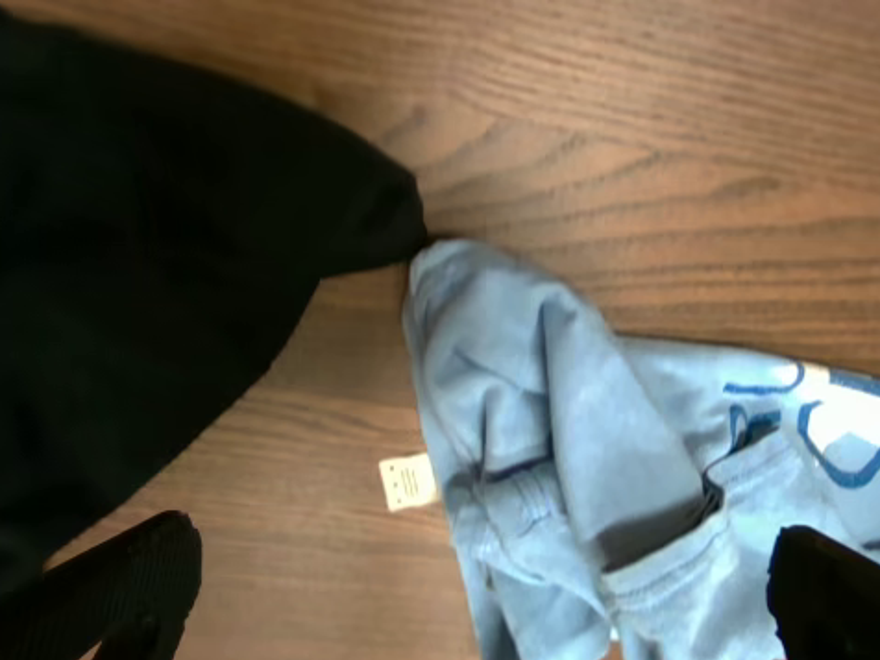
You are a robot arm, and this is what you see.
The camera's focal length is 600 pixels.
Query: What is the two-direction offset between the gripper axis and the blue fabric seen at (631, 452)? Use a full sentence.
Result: It's 55 mm to the right and 68 mm down in the gripper's frame.
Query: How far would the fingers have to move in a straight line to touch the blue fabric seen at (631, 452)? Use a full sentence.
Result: Right now, the blue fabric seen at (631, 452) is 144 mm from the gripper tips.
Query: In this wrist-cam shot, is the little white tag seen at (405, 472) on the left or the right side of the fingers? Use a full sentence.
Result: To center on the little white tag seen at (405, 472), the arm must translate left.
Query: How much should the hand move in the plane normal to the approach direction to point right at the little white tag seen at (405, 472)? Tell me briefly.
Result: Go 37 mm to the left and 104 mm down.
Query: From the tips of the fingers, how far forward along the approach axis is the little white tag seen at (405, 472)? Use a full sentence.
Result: Depth-wise, along the approach, the little white tag seen at (405, 472) lies in front of the fingers by 146 mm.
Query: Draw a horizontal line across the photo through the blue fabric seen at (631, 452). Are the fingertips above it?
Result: No.
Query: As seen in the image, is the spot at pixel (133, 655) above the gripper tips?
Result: No.
